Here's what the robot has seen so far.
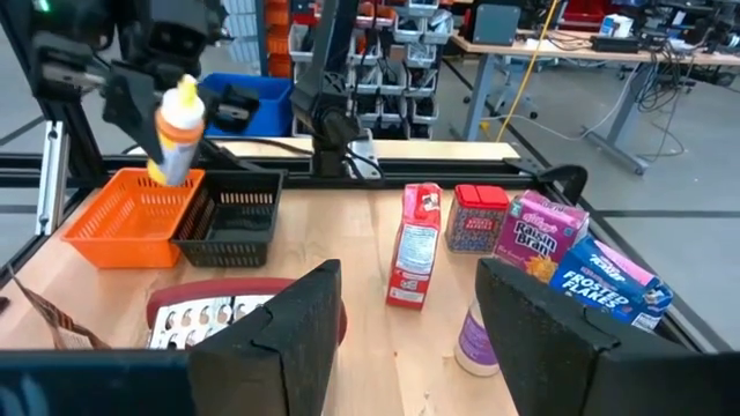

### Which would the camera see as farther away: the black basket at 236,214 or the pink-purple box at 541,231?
Of the two, the black basket at 236,214 and the pink-purple box at 541,231, the farther is the black basket.

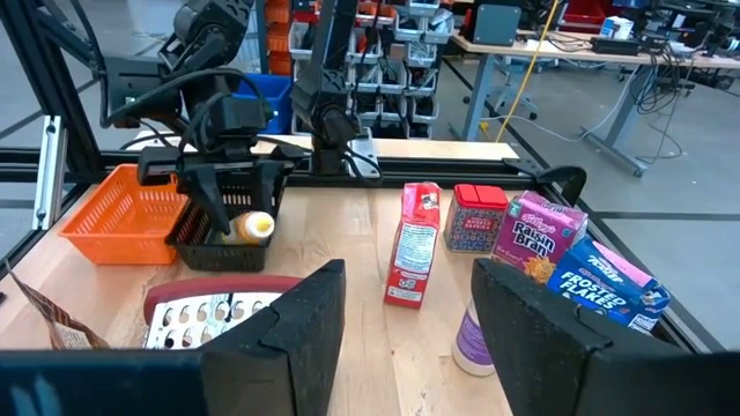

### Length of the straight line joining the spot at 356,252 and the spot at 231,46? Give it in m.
The spot at 356,252 and the spot at 231,46 are 0.290 m apart.

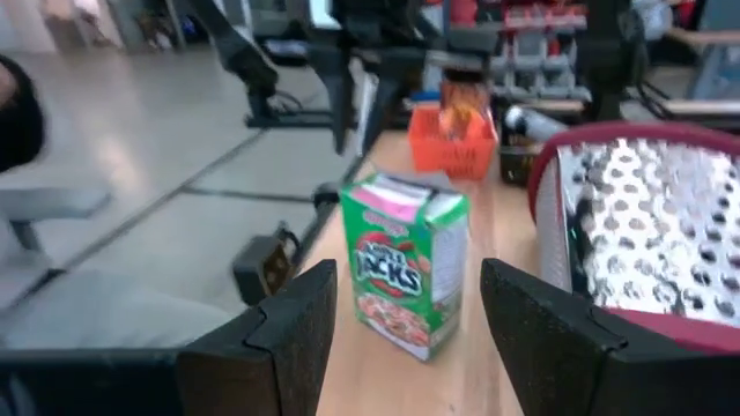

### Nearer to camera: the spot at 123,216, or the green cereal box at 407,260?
Between the spot at 123,216 and the green cereal box at 407,260, the one more in the foreground is the green cereal box at 407,260.

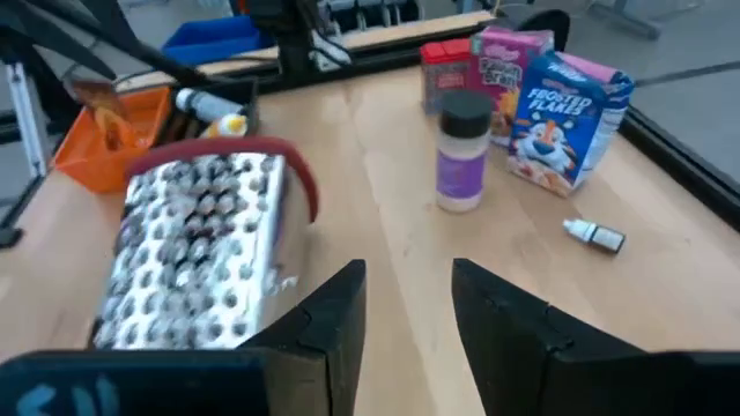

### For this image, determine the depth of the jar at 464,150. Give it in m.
The image puts the jar at 464,150 at a depth of 0.324 m.

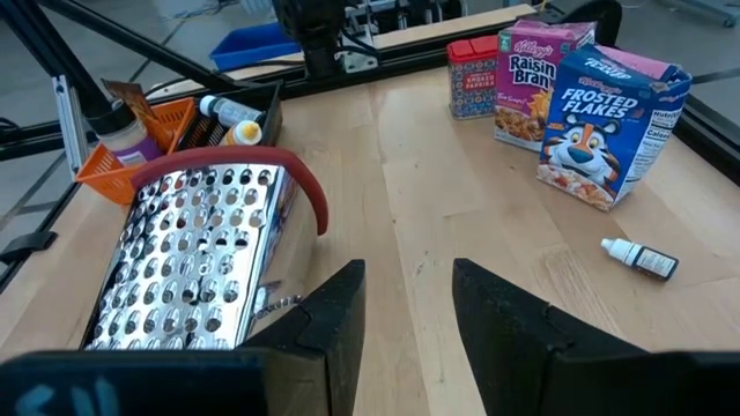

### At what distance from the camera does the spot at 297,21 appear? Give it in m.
Seen from the camera, the spot at 297,21 lies at a depth of 0.516 m.

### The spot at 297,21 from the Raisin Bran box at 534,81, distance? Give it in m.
The spot at 297,21 and the Raisin Bran box at 534,81 are 0.336 m apart.

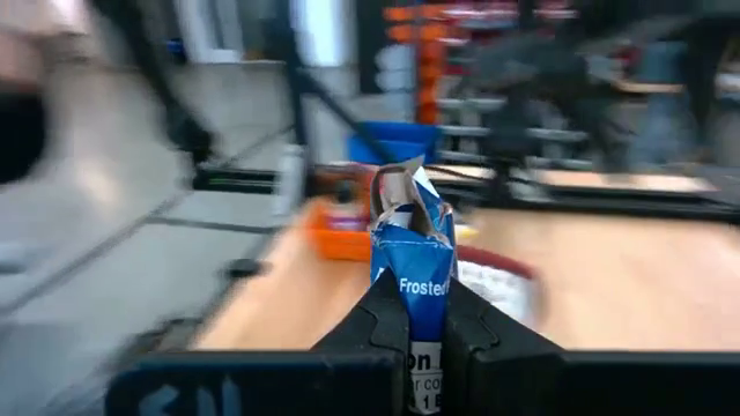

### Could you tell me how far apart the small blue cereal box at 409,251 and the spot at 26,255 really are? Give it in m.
Measured in 3D, the distance from the small blue cereal box at 409,251 to the spot at 26,255 is 0.961 m.

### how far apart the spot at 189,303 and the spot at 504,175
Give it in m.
Measured in 3D, the distance from the spot at 189,303 to the spot at 504,175 is 1.640 m.

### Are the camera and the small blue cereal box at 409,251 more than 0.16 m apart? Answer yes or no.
no

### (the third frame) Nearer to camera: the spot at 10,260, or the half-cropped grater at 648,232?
Checking the spot at 10,260 against the half-cropped grater at 648,232, the one with less depth is the half-cropped grater at 648,232.

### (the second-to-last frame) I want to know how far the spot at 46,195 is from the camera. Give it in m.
The distance from the camera to the spot at 46,195 is 2.198 m.

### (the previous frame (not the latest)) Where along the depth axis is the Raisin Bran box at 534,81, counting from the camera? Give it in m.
The distance from the camera to the Raisin Bran box at 534,81 is 0.353 m.

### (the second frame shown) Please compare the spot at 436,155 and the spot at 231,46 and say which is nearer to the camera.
Of the spot at 436,155 and the spot at 231,46, the shallower in depth is the spot at 231,46.

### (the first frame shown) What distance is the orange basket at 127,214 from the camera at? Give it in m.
The camera is separated from the orange basket at 127,214 by 0.517 m.

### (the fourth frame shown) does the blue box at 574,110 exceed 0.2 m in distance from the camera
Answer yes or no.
yes

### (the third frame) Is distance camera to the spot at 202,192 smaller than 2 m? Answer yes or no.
no

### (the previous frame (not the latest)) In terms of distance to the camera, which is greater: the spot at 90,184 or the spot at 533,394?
Of the spot at 90,184 and the spot at 533,394, the more remote from the camera is the spot at 90,184.

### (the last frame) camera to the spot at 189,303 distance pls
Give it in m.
In camera coordinates, the spot at 189,303 has a depth of 1.757 m.

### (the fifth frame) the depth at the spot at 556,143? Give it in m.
The spot at 556,143 has a depth from the camera of 0.332 m.

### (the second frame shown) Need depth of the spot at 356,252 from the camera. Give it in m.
The depth of the spot at 356,252 is 0.504 m.

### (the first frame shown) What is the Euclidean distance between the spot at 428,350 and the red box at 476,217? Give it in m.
The vector from the spot at 428,350 to the red box at 476,217 has a length of 0.185 m.

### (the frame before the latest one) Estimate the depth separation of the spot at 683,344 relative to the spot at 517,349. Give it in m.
Along the optical axis, the spot at 683,344 is offset behind the spot at 517,349 by 0.180 m.

